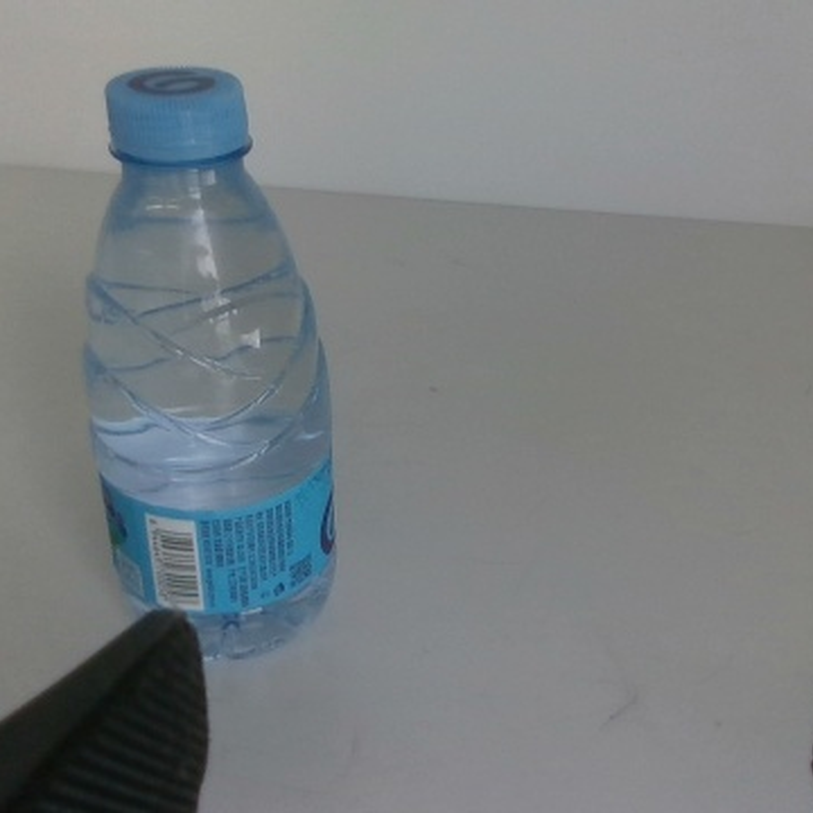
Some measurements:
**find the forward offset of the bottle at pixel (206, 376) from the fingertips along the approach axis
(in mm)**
about 138 millimeters

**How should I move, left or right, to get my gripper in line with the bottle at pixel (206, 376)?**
left

